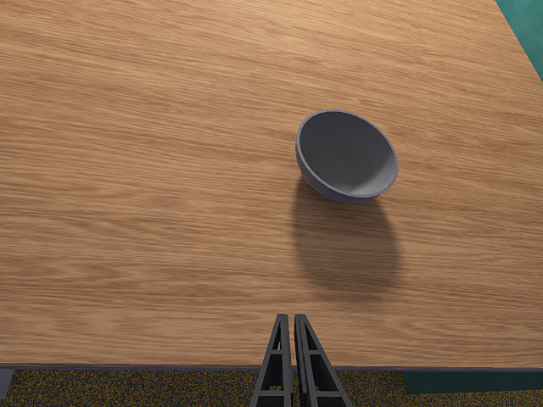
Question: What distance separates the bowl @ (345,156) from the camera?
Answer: 399 millimeters

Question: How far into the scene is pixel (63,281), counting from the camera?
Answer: 268 millimeters

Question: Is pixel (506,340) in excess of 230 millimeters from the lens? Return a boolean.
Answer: true

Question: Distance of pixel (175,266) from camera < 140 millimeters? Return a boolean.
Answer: false

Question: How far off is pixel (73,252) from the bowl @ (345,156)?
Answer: 289 millimeters

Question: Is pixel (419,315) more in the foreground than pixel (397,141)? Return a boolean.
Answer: true

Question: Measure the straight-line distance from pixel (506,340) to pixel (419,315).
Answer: 95 millimeters

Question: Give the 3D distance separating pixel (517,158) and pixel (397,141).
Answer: 192 millimeters

